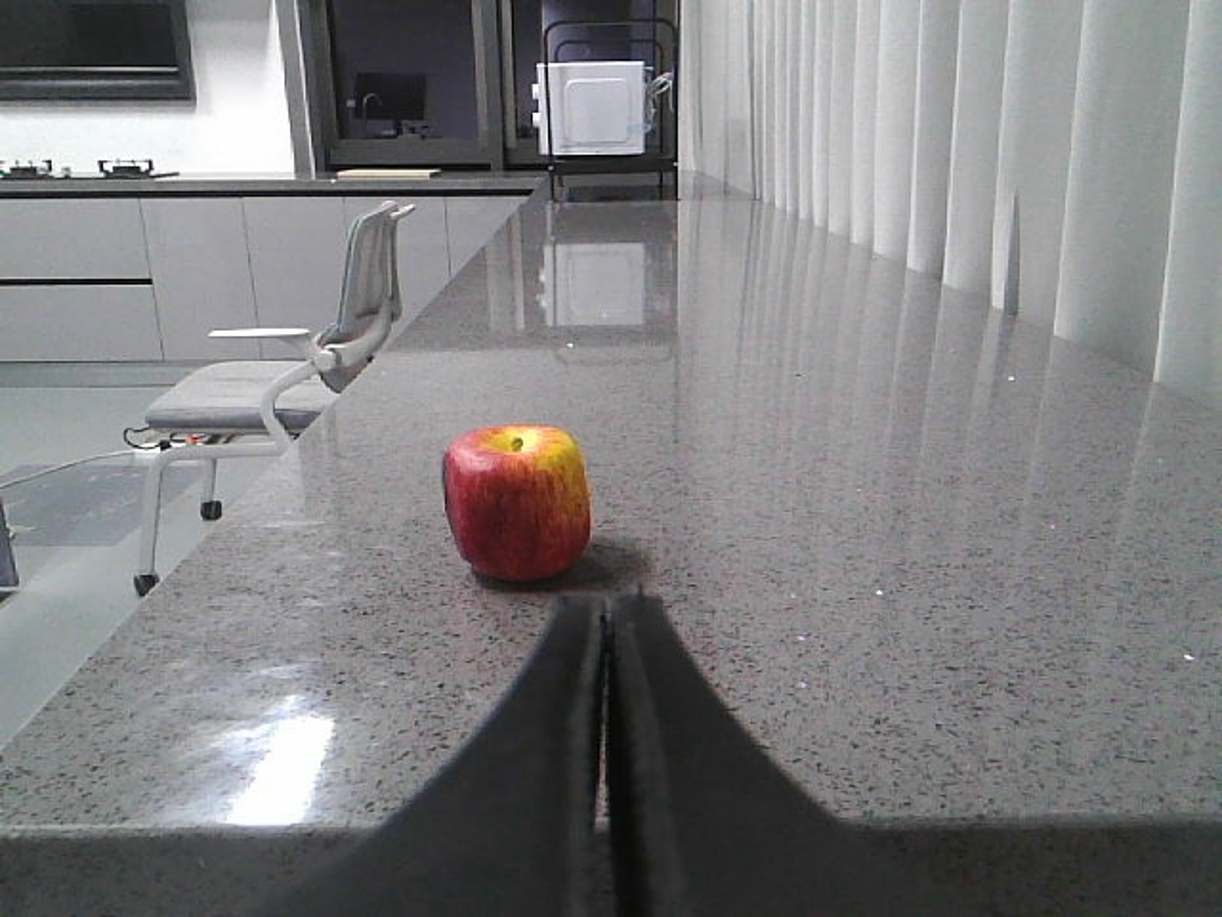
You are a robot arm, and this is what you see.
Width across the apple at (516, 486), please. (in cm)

6.6 cm

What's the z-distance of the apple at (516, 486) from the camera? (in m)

0.415 m

